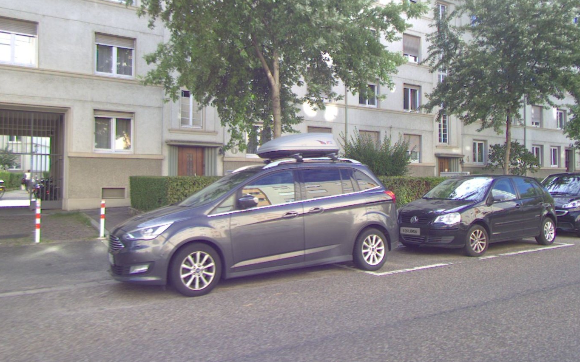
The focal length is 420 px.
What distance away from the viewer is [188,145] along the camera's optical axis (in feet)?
62.3

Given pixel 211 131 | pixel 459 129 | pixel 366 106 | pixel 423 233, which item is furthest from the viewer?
pixel 459 129

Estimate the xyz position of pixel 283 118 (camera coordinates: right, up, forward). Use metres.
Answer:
(-0.22, 1.92, 13.24)

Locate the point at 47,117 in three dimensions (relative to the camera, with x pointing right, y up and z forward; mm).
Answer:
(-11993, 2998, 20091)

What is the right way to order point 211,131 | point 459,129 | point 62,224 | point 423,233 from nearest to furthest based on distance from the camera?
point 423,233, point 62,224, point 211,131, point 459,129

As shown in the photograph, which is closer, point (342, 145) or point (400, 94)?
point (342, 145)

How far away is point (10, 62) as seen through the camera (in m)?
14.6

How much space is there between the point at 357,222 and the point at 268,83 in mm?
7970

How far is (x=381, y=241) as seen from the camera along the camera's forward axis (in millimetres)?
6761

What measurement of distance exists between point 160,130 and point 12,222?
732cm

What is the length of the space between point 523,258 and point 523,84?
9.79 meters

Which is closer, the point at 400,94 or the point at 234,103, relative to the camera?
the point at 234,103

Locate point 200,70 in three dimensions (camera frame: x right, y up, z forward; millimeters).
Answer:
(-2581, 3089, 11901)

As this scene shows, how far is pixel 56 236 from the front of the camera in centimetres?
949

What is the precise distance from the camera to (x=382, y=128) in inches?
978

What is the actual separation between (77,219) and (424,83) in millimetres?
21862

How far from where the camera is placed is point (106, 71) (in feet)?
54.6

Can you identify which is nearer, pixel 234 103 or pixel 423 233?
pixel 423 233

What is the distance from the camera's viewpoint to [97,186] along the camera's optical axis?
53.6ft

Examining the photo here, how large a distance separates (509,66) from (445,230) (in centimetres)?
1100

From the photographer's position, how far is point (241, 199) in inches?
211

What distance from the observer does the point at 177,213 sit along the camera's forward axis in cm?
507

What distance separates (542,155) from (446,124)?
1152 cm
